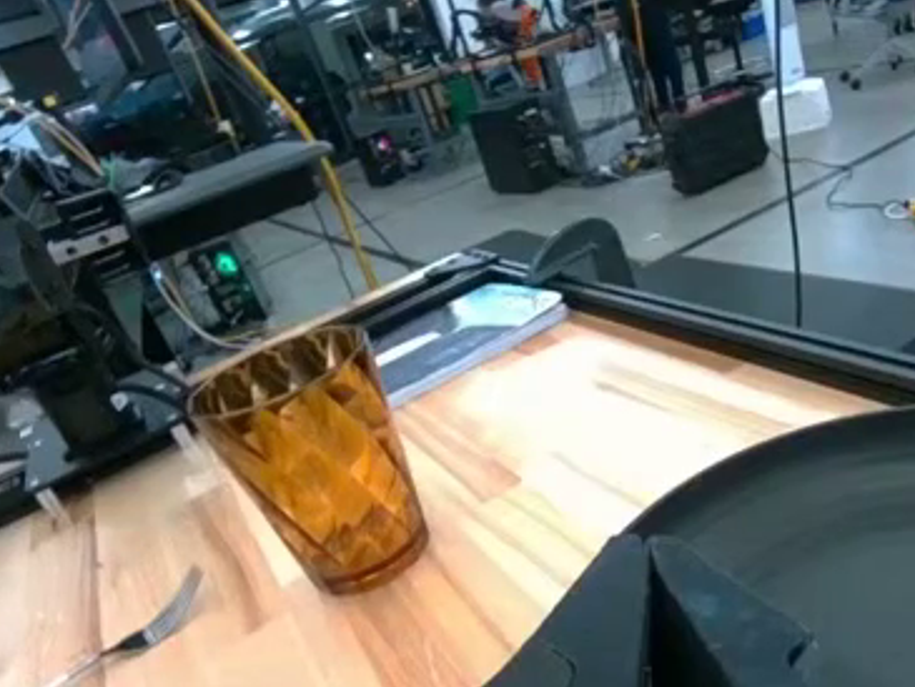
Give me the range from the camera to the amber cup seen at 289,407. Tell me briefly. The depth of the amber cup seen at 289,407 is 14.0 inches.
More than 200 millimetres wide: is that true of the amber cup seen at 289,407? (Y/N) N
